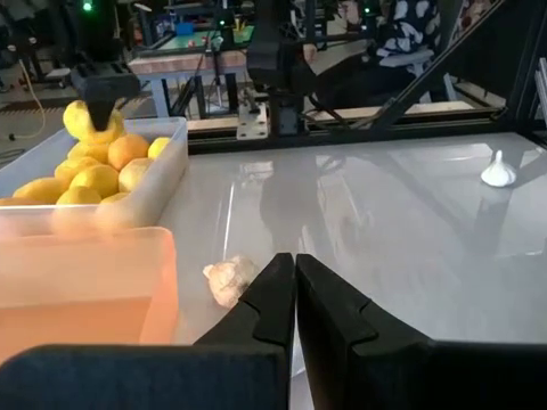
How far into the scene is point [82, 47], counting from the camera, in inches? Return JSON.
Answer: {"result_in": 13.0}
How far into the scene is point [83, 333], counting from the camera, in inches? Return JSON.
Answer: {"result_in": 11.1}
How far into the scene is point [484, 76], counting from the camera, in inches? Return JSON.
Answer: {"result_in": 21.9}
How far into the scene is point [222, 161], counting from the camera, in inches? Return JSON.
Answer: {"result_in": 21.8}
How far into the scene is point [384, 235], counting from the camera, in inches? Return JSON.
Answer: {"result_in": 14.6}
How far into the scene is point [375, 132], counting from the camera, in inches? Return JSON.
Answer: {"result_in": 22.6}
